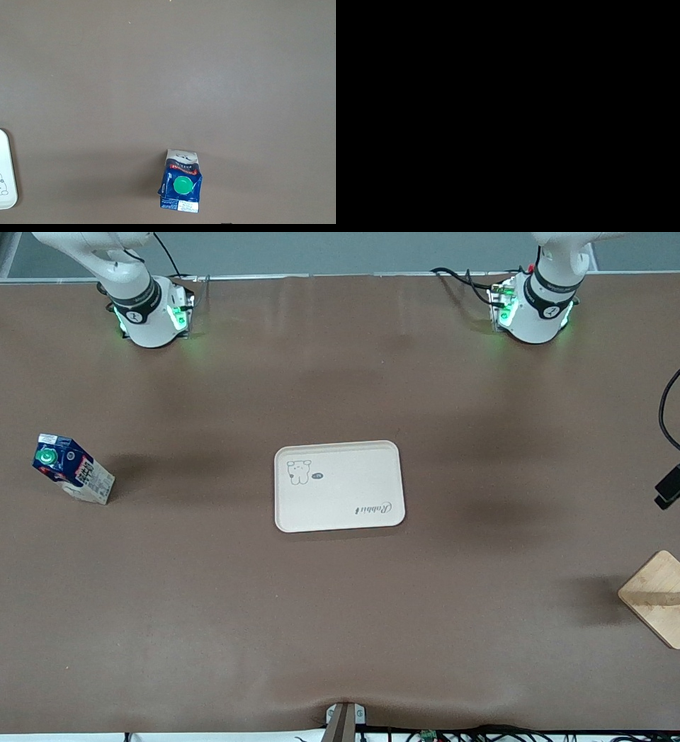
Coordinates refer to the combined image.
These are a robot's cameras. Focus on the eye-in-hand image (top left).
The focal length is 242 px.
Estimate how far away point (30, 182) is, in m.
0.652
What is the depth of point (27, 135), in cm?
63.7
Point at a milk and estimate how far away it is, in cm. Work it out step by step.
Pixel: (180, 189)
Endpoints: (163, 178), (201, 182)
Size in pixels = √((201 - 163)² + (182 - 178)²) = 38 px
True size ≈ 7.0 cm
Depth = focal length · true size / size in pixels = 242 · 7.0 / 38 = 44.6 cm
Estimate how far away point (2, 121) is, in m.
0.634
